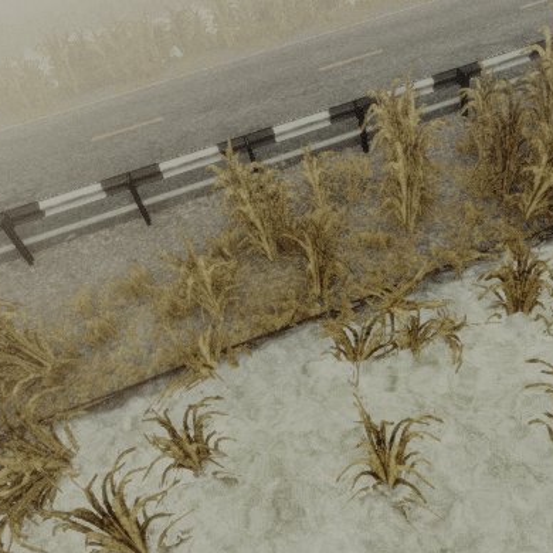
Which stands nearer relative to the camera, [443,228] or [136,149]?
[443,228]

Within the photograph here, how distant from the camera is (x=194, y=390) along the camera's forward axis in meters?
5.67

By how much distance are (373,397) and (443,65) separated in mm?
7764

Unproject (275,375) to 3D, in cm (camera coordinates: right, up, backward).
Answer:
(0, -115, -568)

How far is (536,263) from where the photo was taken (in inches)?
176

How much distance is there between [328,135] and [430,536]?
21.2ft

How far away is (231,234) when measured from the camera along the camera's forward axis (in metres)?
6.47

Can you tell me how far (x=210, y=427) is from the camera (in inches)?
221

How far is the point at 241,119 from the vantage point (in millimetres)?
9687

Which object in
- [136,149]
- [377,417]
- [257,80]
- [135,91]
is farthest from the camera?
[135,91]

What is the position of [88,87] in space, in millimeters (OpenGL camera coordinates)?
(-6551, 6648, -15382)

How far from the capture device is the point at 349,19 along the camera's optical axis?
14.6 m

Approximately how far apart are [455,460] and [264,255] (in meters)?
3.40

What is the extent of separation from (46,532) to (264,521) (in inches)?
94.0

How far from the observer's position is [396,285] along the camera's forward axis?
5.81 m

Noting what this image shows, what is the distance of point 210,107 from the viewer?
1064cm

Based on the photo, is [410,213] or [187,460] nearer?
[187,460]

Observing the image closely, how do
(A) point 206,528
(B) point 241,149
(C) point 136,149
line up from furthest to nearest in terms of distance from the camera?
1. (C) point 136,149
2. (B) point 241,149
3. (A) point 206,528

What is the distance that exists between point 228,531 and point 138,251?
418 centimetres

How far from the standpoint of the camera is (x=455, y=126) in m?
7.91

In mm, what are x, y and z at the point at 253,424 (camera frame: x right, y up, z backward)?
(-258, -1676, -5572)

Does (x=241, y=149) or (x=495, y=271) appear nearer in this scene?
(x=495, y=271)

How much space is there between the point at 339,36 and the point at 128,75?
7488mm
